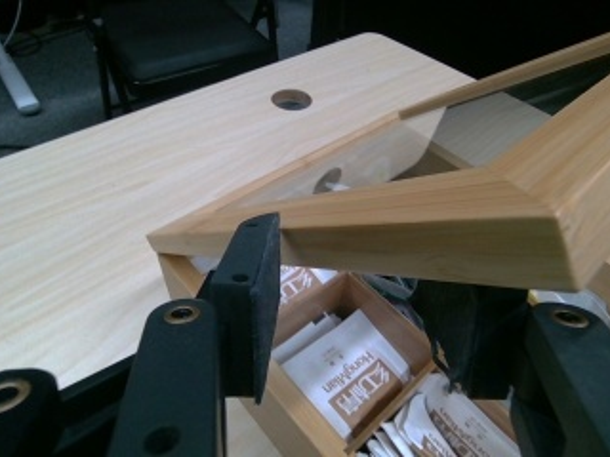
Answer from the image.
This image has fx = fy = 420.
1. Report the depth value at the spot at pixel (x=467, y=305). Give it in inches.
3.1 inches.
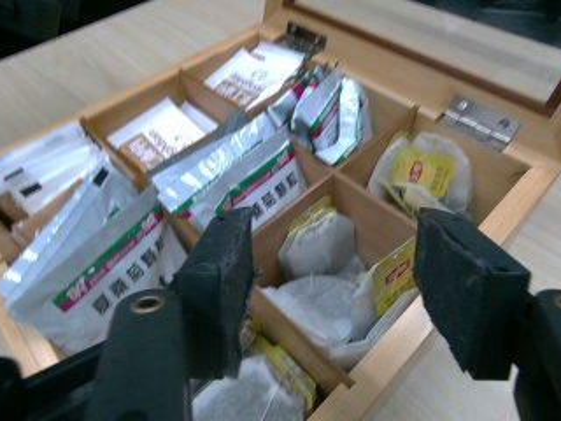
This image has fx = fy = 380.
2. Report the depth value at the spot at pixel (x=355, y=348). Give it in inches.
5.8 inches.
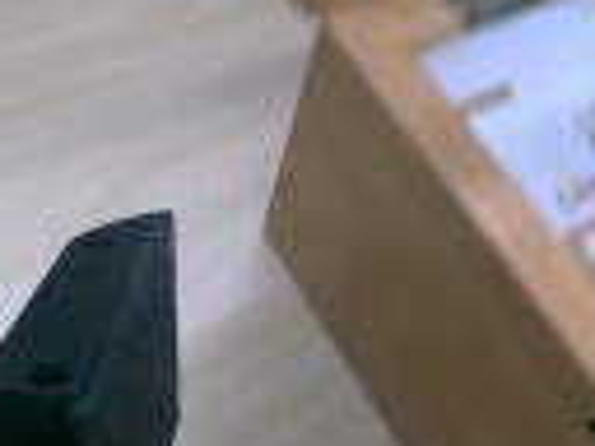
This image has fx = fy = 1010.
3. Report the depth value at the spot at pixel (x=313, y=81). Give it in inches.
8.2 inches.
